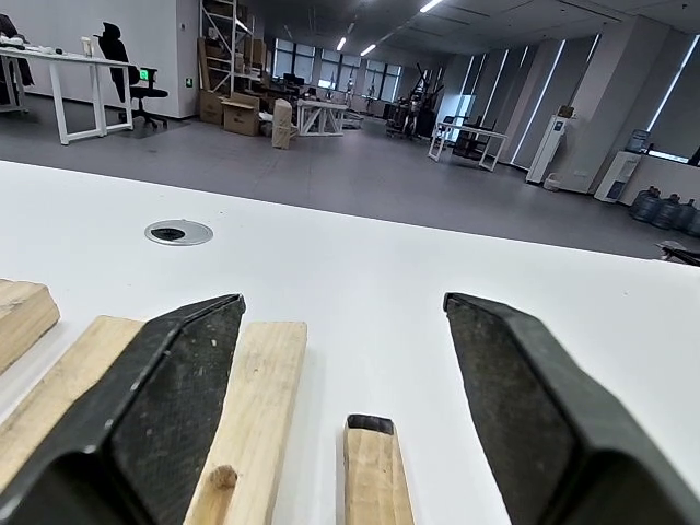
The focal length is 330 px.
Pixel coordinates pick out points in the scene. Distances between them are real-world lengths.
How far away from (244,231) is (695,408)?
0.402 m

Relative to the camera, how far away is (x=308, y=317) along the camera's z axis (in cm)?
24.2

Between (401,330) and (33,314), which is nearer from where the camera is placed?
(33,314)

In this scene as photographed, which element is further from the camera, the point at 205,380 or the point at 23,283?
the point at 23,283

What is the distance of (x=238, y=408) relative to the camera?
5.64 inches

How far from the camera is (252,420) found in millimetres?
139

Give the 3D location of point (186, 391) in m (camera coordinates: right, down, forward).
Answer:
(-0.032, 0.022, 0.067)

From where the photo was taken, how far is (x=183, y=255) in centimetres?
28.5

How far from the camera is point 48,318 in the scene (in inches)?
7.22

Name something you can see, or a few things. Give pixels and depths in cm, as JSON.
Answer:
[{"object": "short black-tipped crossbar", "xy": [372, 470], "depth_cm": 14.0}]

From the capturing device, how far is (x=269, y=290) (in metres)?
0.264

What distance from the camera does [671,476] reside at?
0.042 metres

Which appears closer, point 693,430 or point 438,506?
point 438,506

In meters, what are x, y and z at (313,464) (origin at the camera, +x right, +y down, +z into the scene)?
(-0.015, 0.082, 0.150)

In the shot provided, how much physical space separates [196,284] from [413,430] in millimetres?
185

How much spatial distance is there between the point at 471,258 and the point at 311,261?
0.667ft

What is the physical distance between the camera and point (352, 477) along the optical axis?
5.37 inches
